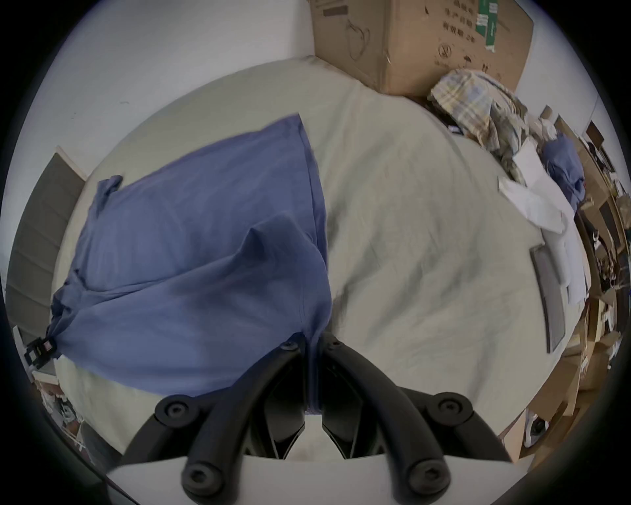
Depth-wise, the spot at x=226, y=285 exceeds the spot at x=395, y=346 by 2 centimetres.
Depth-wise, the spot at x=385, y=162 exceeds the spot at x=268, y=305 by 5 centimetres.
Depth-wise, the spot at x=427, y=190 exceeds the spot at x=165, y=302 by 3 centimetres.
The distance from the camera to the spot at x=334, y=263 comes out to 16 centimetres.
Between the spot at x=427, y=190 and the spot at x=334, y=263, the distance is 14 centimetres.
